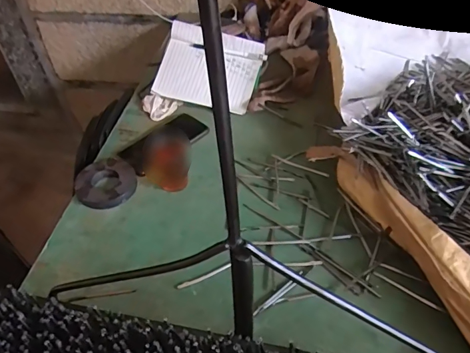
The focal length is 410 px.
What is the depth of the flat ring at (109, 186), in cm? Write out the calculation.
Edges: (74, 183), (137, 183)
Real size ≈ 10.2 cm
Size in pixels = 137 - 74 = 63 px
Distance = focal length * real size / size in pixels = 410 * 10.2 / 63 = 66.4 cm
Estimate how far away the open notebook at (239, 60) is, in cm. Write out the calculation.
Edges: (163, 56), (256, 81)
Real size ≈ 19.5 cm
Size in pixels = sqrt((256 - 163)^2 + (81 - 56)^2) = 96 px
Distance = focal length * real size / size in pixels = 410 * 19.5 / 96 = 83.3 cm
